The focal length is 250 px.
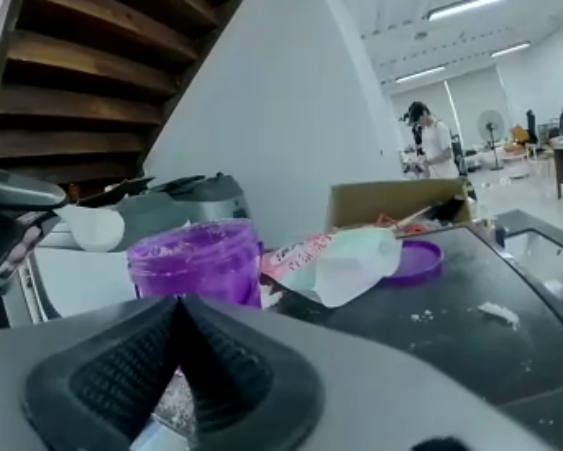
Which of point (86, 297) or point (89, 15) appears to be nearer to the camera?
point (86, 297)

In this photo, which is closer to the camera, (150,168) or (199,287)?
(199,287)

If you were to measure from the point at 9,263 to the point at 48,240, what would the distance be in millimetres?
453

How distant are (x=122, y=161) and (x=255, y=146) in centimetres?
114.4

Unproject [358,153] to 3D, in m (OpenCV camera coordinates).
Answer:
(0.461, -0.399, 1.458)

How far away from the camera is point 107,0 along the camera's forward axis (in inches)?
25.32

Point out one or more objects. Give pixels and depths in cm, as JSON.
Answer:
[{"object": "purple tub", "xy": [199, 258], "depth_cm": 23.8}, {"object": "scoop", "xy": [96, 230], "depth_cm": 16.8}]

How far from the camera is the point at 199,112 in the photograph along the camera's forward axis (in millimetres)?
1528

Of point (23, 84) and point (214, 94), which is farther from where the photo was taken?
point (214, 94)

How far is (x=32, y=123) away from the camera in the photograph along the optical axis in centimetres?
78.2

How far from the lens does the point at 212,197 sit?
46.33 inches

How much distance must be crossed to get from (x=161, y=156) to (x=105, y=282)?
4.863ft

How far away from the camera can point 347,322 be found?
1.188ft

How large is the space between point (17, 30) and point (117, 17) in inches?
18.97

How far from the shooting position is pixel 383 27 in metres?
2.97

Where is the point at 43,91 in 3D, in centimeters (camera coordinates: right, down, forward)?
(-114.5, -65.2, 71.7)

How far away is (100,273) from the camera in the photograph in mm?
469

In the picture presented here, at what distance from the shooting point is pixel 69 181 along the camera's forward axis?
1244 millimetres
